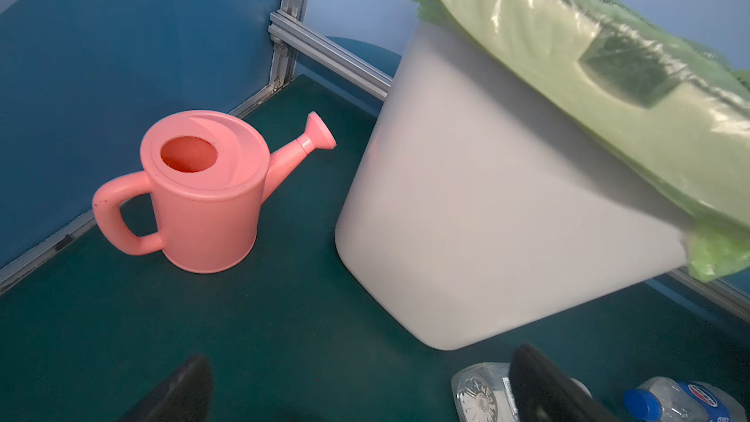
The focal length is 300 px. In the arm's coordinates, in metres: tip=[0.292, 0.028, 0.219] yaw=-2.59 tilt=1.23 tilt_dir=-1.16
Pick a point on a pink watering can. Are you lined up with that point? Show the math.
Pink watering can: at (204, 196)
Going straight down, the gripper lands: below the image
Error right in the image: about -0.080 m
Error up in the image: about 0.121 m
Image right, in the arm's axes = (cos(yaw), sin(yaw)) = (cos(-2.59), sin(-2.59)) = (-0.852, -0.524)
Image up, in the arm's axes = (-sin(yaw), cos(yaw)) = (0.524, -0.852)
Move = error right * image right + error up * image up = -0.080 * (-0.852, -0.524) + 0.121 * (0.524, -0.852) = (0.132, -0.061) m
Goal = tip + move = (0.292, 0.028) + (0.132, -0.061) = (0.424, -0.033) m
Length of the move = sqrt(0.132^2 + (-0.061)^2) = 0.145 m
Lined up (within 0.02 m)? 0.145 >= 0.02, so no
